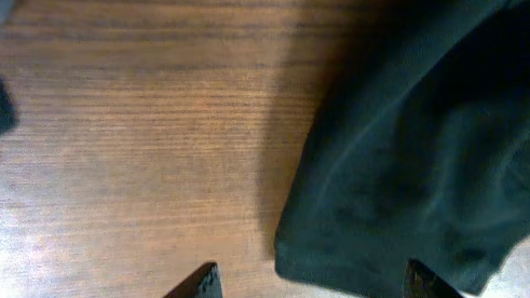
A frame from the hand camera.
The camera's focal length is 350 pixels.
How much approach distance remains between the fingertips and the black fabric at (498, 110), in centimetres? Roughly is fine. 8 centimetres
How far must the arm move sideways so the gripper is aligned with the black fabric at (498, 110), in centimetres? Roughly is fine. 8 centimetres right
